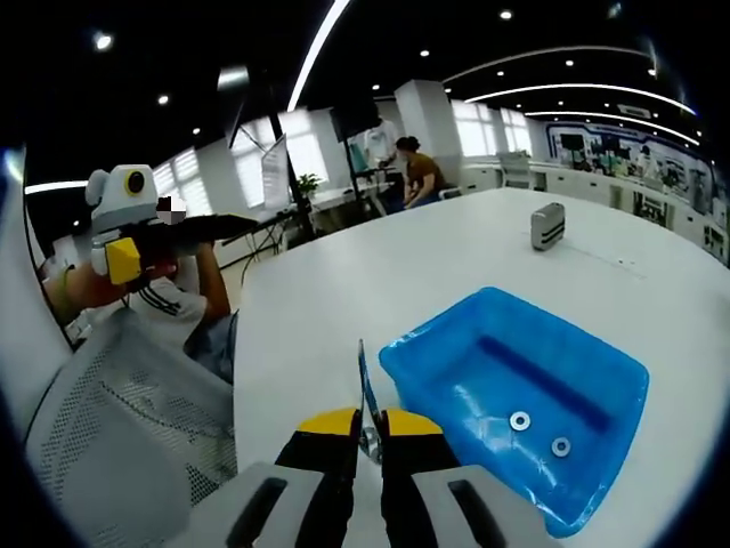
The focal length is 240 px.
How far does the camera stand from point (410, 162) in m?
1.877

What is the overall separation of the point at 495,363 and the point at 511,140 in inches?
262.87

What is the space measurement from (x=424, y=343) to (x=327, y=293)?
227mm

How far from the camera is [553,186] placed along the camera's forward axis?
1.703 metres

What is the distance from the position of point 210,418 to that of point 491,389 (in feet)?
0.843

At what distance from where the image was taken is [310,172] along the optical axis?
3761 mm

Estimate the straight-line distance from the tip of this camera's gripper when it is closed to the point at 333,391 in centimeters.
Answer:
8.9

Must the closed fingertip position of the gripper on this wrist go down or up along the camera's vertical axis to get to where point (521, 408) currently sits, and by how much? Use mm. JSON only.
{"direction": "down", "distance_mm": 24}

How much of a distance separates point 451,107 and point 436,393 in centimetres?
430.9

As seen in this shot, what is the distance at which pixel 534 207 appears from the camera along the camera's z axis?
0.578 m

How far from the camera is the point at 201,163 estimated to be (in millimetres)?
2912

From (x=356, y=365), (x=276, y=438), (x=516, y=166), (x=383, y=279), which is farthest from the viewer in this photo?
(x=516, y=166)

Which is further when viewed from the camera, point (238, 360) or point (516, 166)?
point (516, 166)

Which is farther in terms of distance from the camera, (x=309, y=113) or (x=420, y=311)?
(x=309, y=113)

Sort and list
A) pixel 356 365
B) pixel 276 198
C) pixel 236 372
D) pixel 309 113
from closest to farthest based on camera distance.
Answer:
1. pixel 356 365
2. pixel 236 372
3. pixel 276 198
4. pixel 309 113

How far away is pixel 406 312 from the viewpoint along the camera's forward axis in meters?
0.283

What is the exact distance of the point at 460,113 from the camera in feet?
12.398

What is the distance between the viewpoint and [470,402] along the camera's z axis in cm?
15.8

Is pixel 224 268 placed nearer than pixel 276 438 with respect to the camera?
No

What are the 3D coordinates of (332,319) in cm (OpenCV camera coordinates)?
(-4.6, 3.5, 30.6)

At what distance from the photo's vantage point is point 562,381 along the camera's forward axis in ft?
0.435

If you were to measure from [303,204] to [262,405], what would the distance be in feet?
2.396

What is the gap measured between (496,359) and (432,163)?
2073mm

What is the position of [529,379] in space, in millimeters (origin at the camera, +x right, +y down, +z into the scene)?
(131, 71, 154)

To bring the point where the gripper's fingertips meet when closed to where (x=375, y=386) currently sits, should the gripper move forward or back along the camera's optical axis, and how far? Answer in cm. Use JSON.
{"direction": "forward", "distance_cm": 7.2}

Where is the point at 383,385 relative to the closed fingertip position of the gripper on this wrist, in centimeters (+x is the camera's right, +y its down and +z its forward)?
(0.9, 1.9, 7.1)

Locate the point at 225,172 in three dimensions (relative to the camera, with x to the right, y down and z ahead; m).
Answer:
(-2.386, -1.980, 3.155)
